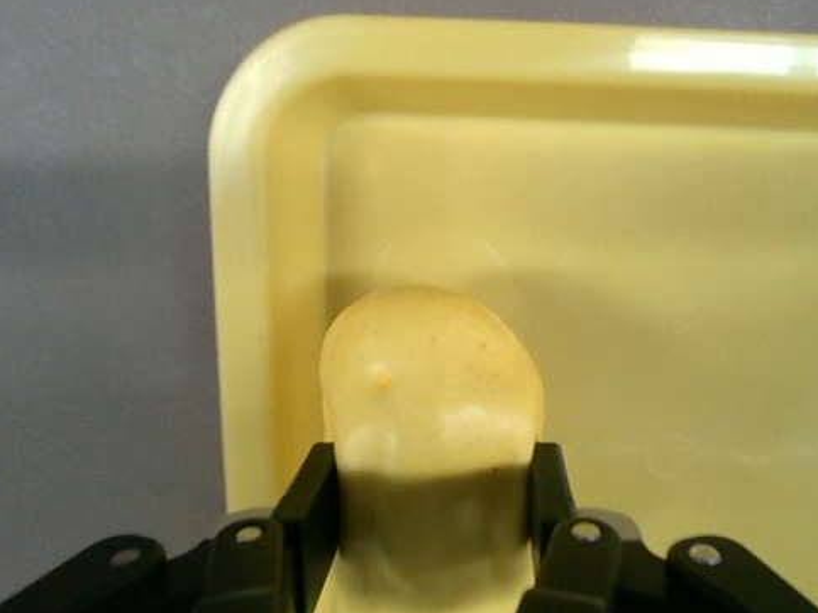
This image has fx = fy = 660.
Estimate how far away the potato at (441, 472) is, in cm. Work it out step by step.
True size ≈ 4.3 cm
Opposite edges: (339, 472), (527, 472)
Size in pixels = 527 - 339 = 188 px
Depth = focal length · true size / size in pixels = 660 · 4.3 / 188 = 15.1 cm
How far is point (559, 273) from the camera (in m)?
0.210
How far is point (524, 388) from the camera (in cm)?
15.5
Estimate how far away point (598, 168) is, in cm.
20.5
